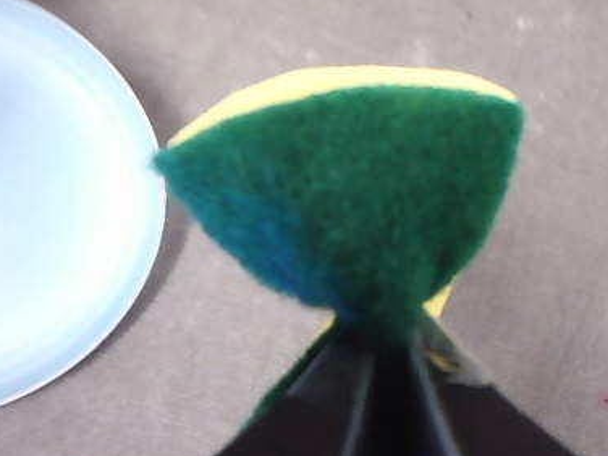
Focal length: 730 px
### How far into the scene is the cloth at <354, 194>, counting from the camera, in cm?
11.7 centimeters.

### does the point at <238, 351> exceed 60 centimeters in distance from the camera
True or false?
False.

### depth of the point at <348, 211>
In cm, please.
11.7 centimeters.

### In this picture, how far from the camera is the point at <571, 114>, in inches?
18.7 inches.

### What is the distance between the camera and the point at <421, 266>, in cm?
12.0 centimeters.

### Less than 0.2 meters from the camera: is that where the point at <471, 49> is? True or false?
False.

